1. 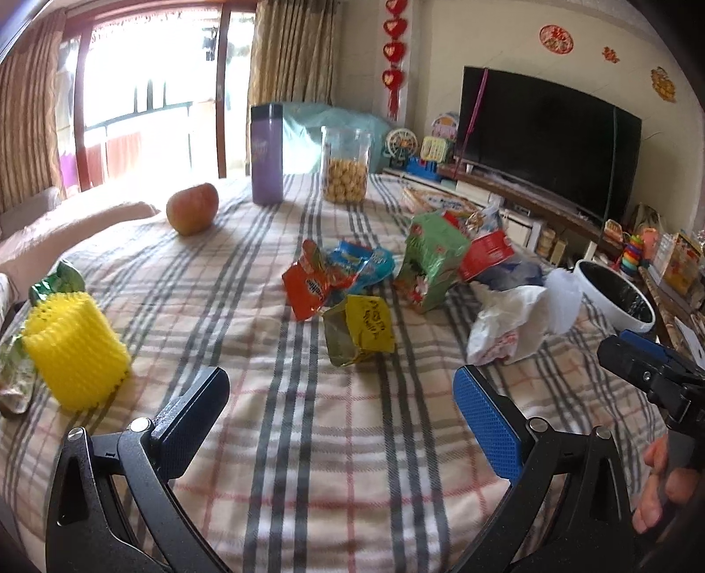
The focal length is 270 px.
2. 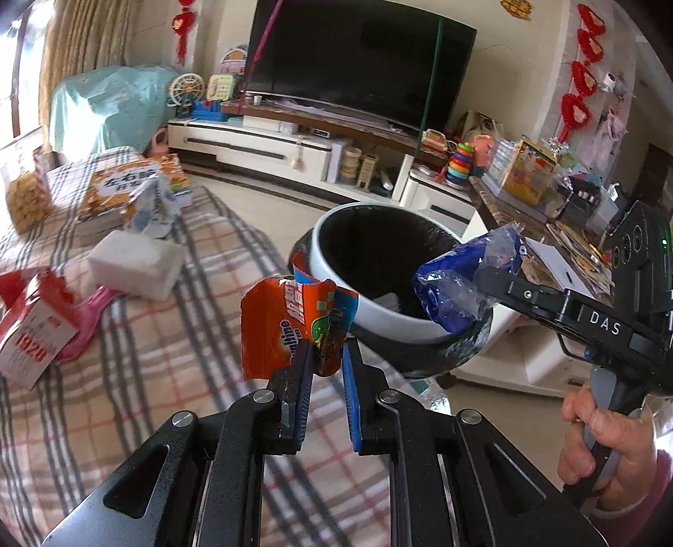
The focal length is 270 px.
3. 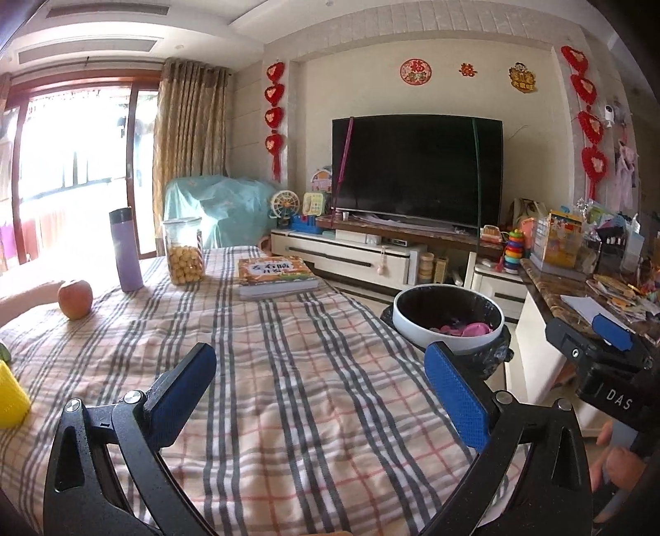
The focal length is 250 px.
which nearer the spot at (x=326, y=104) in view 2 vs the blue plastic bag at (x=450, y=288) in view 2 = blue plastic bag at (x=450, y=288) in view 2
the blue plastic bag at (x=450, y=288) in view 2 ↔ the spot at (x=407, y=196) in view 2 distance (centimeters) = 121.4
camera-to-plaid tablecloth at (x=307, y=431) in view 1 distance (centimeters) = 15.3
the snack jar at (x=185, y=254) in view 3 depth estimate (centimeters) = 52.5
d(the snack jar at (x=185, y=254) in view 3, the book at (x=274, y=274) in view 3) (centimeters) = 21.7
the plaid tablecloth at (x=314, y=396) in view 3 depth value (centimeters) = 25.3
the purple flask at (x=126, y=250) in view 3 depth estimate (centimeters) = 46.3
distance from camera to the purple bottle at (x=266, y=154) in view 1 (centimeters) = 43.8
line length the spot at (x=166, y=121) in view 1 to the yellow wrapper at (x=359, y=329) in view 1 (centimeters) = 397.5
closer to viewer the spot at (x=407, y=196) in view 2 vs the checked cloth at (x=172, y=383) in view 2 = checked cloth at (x=172, y=383) in view 2
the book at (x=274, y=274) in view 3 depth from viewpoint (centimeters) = 53.5
